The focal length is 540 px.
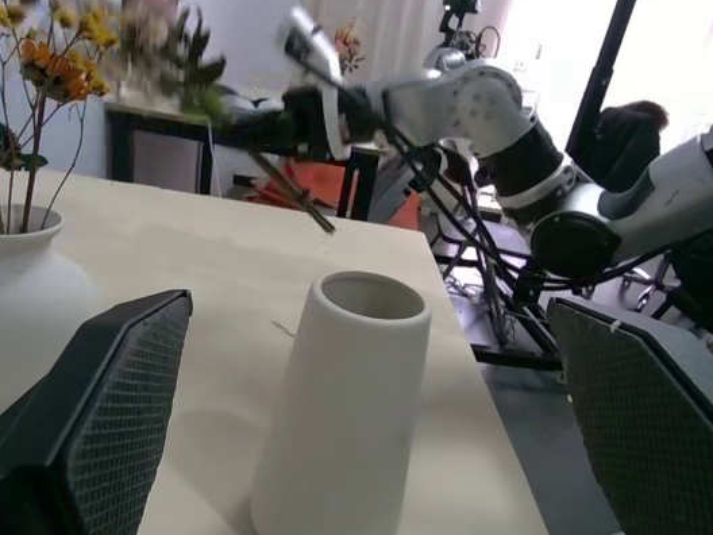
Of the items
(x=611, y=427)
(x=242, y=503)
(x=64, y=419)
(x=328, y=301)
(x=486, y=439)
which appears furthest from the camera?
(x=486, y=439)

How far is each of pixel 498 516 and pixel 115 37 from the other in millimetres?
340

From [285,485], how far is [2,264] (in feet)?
0.552

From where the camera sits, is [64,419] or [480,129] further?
[480,129]

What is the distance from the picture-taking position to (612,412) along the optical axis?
81 mm

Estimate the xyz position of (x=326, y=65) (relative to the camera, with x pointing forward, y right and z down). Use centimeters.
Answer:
(40.7, -2.3, -15.3)

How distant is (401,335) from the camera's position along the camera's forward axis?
217 millimetres

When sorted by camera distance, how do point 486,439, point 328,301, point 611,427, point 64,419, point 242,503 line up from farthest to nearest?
point 486,439 → point 242,503 → point 328,301 → point 611,427 → point 64,419

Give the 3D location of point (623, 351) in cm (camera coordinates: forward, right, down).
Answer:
(8.0, 3.9, 1.2)

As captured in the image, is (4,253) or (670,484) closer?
(670,484)

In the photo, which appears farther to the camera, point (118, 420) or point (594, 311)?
point (594, 311)

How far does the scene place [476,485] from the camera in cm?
34.5

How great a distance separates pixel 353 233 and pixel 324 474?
56.8 centimetres

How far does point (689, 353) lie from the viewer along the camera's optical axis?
74 mm

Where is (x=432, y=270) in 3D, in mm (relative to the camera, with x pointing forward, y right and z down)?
(698, 97, 5)

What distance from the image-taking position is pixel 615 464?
0.262ft

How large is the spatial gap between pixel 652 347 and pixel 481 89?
14.42 inches

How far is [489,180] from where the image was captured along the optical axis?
44.8 centimetres

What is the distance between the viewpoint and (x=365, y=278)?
0.836ft

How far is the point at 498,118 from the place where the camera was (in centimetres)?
41.4

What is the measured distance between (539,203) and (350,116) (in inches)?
6.52

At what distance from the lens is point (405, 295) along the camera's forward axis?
256 millimetres

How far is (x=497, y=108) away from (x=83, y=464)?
1.327 ft
